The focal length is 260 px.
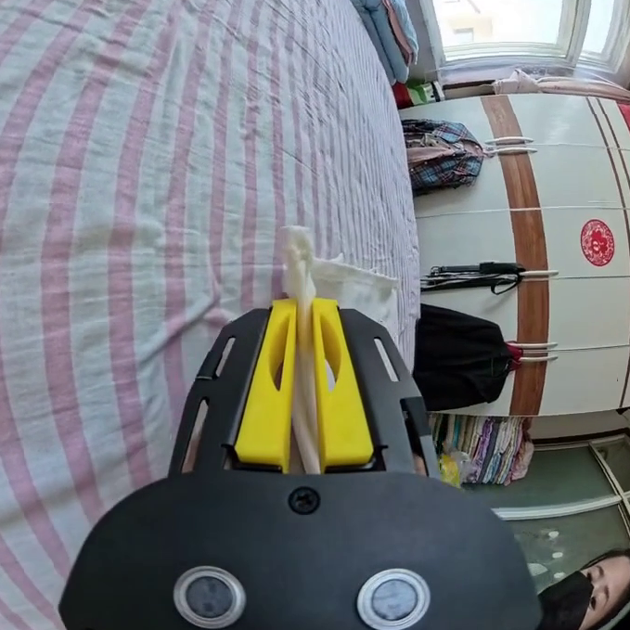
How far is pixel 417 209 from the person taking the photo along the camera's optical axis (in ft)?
9.709

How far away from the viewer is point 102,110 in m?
0.145

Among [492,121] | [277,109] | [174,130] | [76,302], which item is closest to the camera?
[76,302]

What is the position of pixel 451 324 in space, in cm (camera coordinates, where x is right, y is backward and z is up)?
(154.7, -274.8, -11.9)

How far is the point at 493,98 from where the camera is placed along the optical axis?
2269 mm

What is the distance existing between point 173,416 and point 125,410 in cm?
5.7

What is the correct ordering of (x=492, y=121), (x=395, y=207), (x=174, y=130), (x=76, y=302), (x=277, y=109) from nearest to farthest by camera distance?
(x=76, y=302) → (x=174, y=130) → (x=277, y=109) → (x=395, y=207) → (x=492, y=121)

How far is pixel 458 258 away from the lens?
2.845m

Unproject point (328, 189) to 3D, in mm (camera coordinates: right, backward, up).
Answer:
(35, -557, 287)

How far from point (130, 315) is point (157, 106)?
23.4 centimetres

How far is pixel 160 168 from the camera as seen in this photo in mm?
217

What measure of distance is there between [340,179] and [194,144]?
18.60 inches

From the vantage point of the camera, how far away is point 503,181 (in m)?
2.442

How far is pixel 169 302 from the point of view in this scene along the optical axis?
9.53 inches

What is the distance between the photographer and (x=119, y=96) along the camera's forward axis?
0.154 metres

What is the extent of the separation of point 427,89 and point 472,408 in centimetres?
431.7

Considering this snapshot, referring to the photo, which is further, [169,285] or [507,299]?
[507,299]

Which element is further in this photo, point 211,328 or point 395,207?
point 395,207

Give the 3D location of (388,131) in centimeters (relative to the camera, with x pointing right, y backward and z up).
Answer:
(48.9, -137.5, 115.3)

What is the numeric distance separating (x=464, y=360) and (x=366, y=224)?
2539 millimetres

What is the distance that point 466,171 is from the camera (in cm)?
245.6

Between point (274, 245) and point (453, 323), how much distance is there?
2865 mm

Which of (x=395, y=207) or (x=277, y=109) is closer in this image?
(x=277, y=109)
